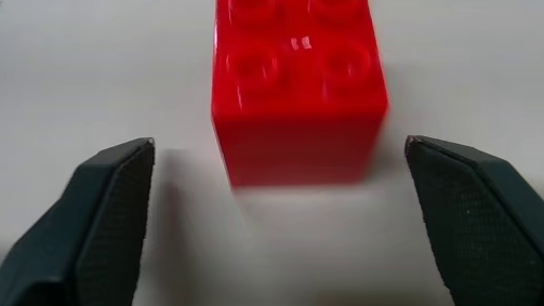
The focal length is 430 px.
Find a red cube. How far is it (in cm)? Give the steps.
Position in the image: (300, 89)
Endpoints: (212, 88), (384, 79)
Apparent size = √((384 − 212)² + (88 − 79)²) = 172 px
Real size ≈ 3.2 cm
Depth = focal length × real size ÷ apparent size = 430 × 3.2 ÷ 172 = 8.0 cm
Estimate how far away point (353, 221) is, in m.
0.098
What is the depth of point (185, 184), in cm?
10.5
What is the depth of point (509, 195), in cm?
6.7
